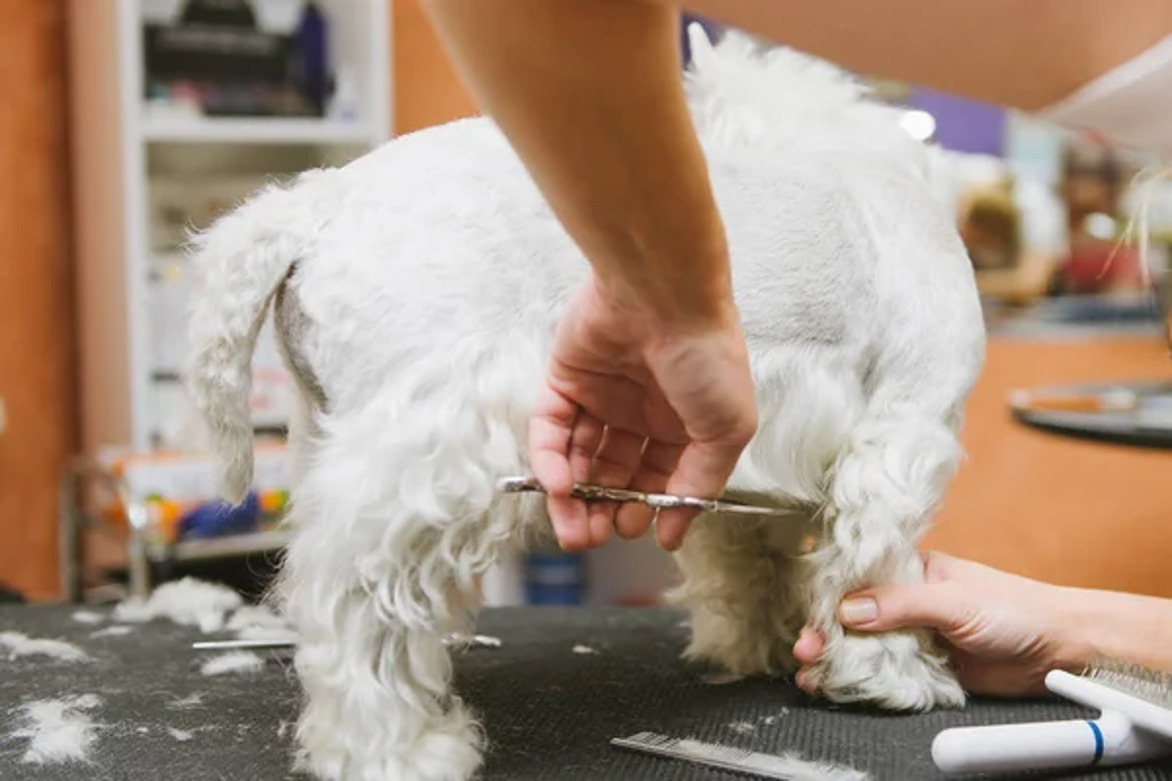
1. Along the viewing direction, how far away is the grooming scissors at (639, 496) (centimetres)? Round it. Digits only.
120
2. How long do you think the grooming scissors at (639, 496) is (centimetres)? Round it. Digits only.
17
